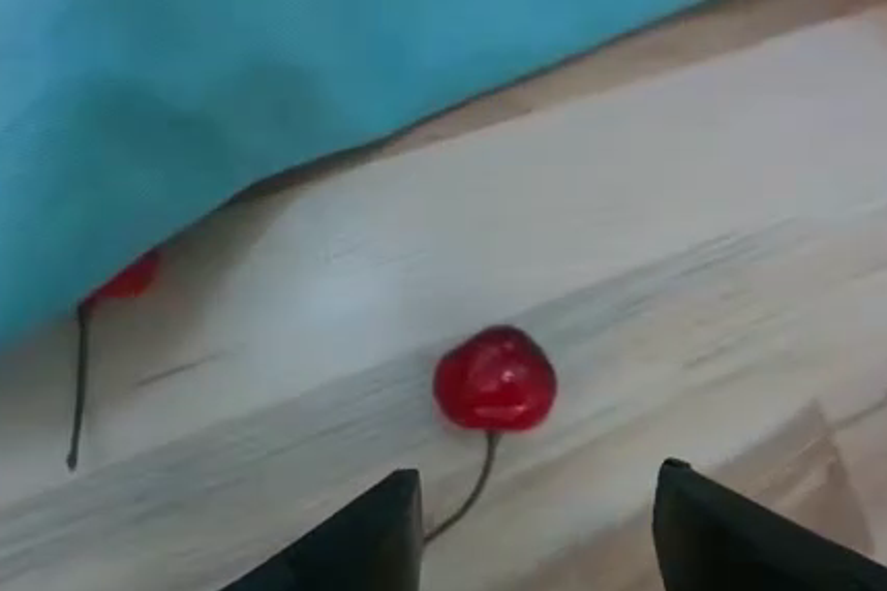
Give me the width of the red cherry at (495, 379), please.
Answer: About 2.7 cm, judging by the image.
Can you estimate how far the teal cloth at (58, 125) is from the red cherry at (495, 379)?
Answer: approx 9.1 cm
